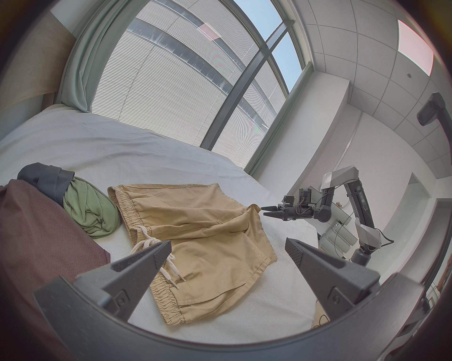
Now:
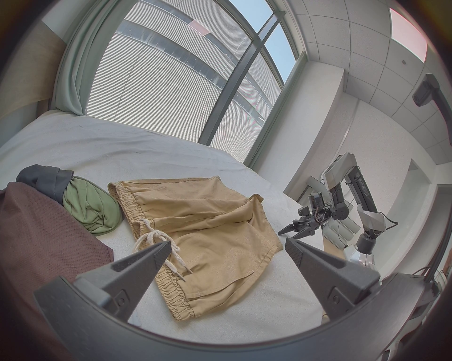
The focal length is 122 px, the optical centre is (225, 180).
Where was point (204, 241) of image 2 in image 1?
[199, 250]
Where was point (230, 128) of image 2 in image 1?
[233, 135]
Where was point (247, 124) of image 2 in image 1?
[250, 130]
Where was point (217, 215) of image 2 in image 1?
[213, 224]
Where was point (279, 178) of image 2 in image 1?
[279, 186]
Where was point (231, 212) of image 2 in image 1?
[228, 222]
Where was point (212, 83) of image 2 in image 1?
[218, 88]
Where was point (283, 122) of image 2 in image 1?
[286, 131]
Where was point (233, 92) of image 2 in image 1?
[239, 98]
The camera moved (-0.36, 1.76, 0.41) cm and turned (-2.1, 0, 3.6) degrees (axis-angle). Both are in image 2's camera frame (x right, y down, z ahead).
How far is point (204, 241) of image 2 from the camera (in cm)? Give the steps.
In image 1: (199, 250)
Lens distortion: too large to triangulate
Depth ≈ 25.2 cm
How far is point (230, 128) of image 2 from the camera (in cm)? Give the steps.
In image 1: (233, 135)
Lens distortion: small
With the camera's turn undone = (233, 135) rotated by (2.1, 0, -3.6) degrees = (230, 129)
Parallax in y = 129 - 128 = 1 px, too small to triangulate
Depth ≈ 165.8 cm
